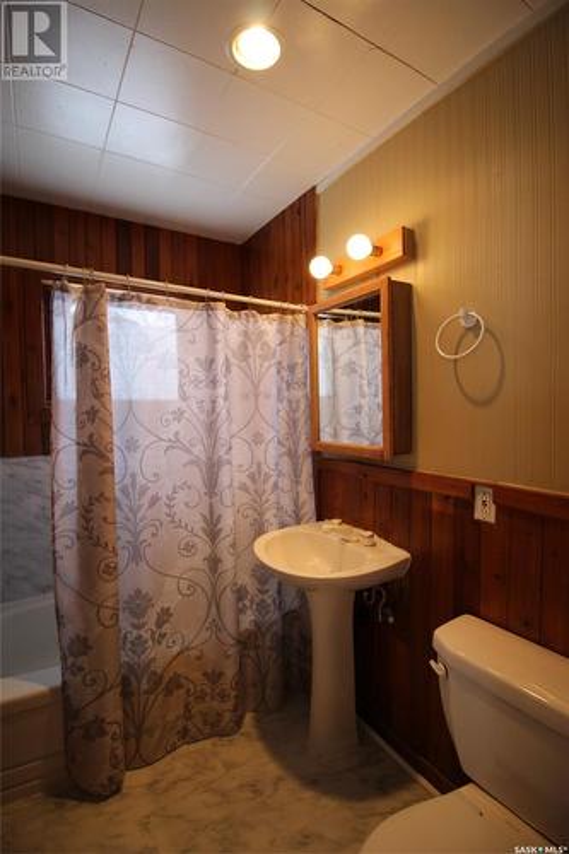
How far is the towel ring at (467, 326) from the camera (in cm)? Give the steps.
Endpoints: (436, 352), (482, 318)
True size ~ 18.3 cm
Size in pixels = sqrt((482 - 436)**2 + (352 - 318)**2) = 57 px
Focal length ~ 400 px
Distance from the camera = focal length * true size / size in pixels = 400 * 18.3 / 57 = 128.4 cm
